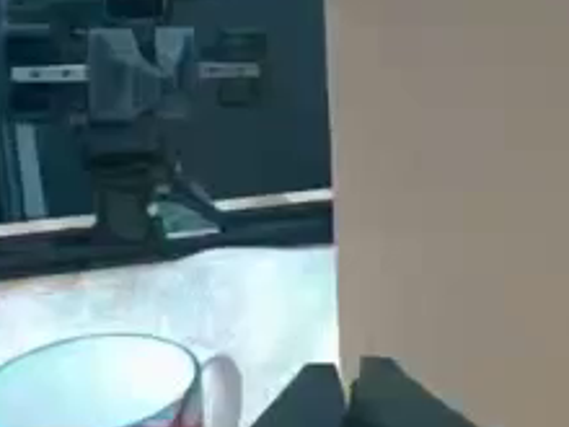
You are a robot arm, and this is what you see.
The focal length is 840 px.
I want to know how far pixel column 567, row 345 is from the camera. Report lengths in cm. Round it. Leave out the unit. 16
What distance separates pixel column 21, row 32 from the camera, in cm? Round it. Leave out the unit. 55
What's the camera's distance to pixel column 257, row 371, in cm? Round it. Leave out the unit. 54
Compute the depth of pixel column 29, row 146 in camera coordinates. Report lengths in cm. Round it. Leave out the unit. 141
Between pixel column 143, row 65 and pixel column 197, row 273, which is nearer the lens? pixel column 143, row 65
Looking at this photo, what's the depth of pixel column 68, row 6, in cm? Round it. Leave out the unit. 58
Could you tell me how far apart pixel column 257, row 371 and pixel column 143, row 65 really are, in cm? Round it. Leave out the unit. 21
